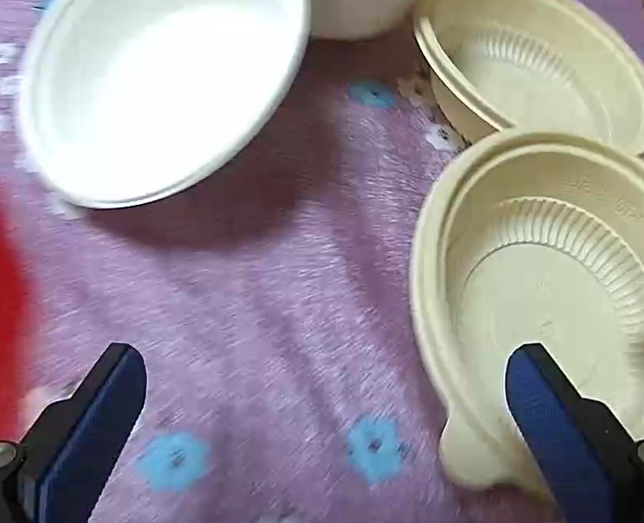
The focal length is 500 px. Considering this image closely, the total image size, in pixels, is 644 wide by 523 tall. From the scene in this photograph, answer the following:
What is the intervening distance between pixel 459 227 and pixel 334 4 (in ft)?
0.389

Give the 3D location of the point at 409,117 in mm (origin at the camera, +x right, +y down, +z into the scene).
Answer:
(45, -74, 248)

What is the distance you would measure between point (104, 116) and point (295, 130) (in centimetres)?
9.0

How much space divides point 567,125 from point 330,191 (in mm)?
159

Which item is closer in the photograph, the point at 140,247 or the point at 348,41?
the point at 140,247

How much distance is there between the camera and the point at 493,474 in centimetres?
12.9

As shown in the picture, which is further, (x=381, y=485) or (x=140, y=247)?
(x=140, y=247)

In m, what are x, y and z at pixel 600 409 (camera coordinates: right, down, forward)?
(0.053, 0.030, 0.083)

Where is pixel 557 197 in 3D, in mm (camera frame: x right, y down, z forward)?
(103, -27, 202)

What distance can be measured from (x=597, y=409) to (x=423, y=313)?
0.226 feet

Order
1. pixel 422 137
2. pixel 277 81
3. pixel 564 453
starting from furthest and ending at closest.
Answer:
pixel 422 137 > pixel 277 81 > pixel 564 453

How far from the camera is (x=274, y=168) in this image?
22.0cm

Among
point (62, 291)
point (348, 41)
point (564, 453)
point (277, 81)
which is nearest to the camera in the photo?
point (564, 453)

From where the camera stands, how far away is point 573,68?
10.77 inches

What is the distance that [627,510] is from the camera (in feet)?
0.208

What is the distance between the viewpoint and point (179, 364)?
17.4 centimetres

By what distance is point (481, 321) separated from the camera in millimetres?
197

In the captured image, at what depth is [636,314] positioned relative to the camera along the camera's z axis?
198 millimetres

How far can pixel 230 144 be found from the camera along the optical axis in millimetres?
158

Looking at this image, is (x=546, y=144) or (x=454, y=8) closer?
(x=546, y=144)

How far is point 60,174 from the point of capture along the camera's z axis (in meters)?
0.175

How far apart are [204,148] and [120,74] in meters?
0.077

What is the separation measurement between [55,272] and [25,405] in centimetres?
5.5
